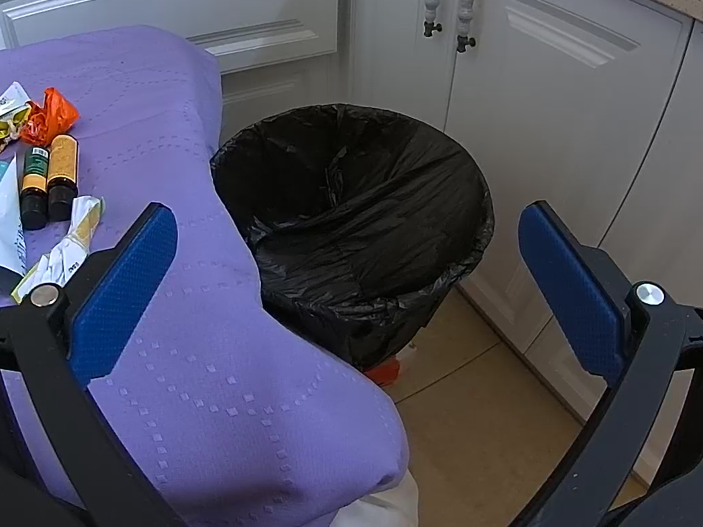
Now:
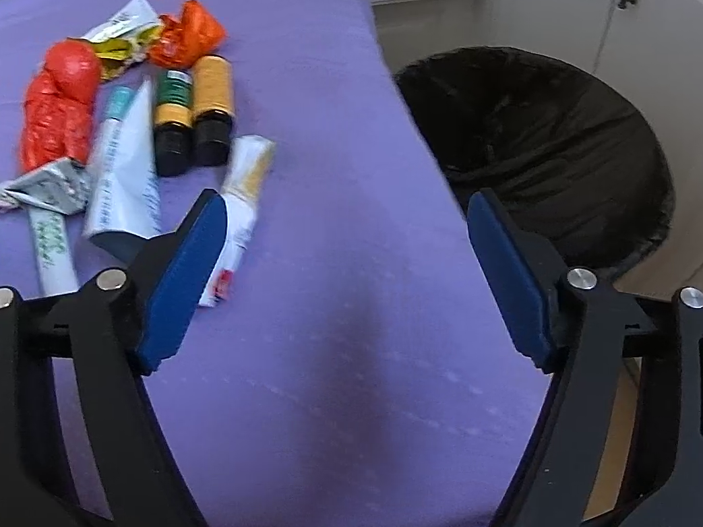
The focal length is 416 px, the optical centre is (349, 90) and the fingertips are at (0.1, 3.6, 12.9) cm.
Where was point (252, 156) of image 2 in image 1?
[84, 211]
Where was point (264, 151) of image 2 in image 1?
[94, 207]
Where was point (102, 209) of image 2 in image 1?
out of view
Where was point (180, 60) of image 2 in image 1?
[43, 139]
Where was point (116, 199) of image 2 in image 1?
out of view
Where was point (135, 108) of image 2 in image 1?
[5, 177]
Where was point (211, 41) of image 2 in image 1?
[66, 122]
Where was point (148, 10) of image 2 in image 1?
[22, 95]
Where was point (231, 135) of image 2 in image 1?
[73, 196]
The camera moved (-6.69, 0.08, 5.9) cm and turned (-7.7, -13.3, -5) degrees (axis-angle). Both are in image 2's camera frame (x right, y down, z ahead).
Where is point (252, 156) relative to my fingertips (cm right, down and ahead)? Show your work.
Same point in image 1: (84, 211)
Lens distortion: too large to triangulate
Depth by eye: about 18.7 cm
Right of the camera: about -4.5 cm
Down from the camera: about 3.1 cm
Offset = (right, down, depth) - fingertips = (-4.5, 3.1, 18.7) - (0.1, 3.6, 12.9) = (-4.6, -0.5, 5.8) cm
Between the fingers? no
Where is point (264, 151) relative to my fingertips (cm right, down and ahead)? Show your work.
Same point in image 1: (94, 207)
Lens distortion: too large to triangulate
Depth by eye: about 19.2 cm
Right of the camera = (x - centre x) * depth / focal length = (264 - 349) * 19.2 / 416 = -3.9 cm
Down from the camera = (y - centre y) * depth / focal length = (151 - 90) * 19.2 / 416 = 2.8 cm
Offset = (right, down, depth) - fingertips = (-3.9, 2.8, 19.2) - (0.1, 3.6, 12.9) = (-4.0, -0.8, 6.3) cm
Between the fingers? no
